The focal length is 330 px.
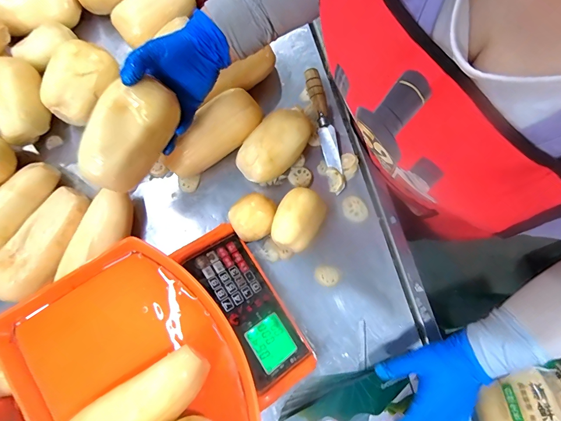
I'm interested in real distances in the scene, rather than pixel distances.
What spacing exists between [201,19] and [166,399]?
41.7 centimetres

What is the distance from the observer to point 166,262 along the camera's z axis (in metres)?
0.403

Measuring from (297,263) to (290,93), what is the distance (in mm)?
284

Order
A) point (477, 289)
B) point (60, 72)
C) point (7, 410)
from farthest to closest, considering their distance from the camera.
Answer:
1. point (477, 289)
2. point (60, 72)
3. point (7, 410)

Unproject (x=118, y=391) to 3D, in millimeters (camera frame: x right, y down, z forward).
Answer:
(-159, 180, 341)

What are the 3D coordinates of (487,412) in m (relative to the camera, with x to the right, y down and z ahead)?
(0.313, 0.304, 0.464)

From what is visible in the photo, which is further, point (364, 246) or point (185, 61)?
point (364, 246)

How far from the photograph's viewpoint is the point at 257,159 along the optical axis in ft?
1.522

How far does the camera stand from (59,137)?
0.566 m

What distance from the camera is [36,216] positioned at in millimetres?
495

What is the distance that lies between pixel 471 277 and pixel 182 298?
52.14 inches

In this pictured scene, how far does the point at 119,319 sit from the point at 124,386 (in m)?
0.080

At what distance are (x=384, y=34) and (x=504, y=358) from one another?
13.82 inches

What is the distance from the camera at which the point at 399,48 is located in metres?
0.209

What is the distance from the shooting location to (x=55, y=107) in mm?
521

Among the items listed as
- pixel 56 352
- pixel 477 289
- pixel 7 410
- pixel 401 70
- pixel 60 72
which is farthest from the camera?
pixel 477 289

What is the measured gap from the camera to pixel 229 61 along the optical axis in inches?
16.93

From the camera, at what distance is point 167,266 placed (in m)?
0.402

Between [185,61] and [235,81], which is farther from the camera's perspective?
[235,81]

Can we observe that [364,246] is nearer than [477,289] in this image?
Yes

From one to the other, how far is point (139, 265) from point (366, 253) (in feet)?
1.026

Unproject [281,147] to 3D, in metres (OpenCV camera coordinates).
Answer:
(0.003, -0.089, 0.467)

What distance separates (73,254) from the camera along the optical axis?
1.558 ft
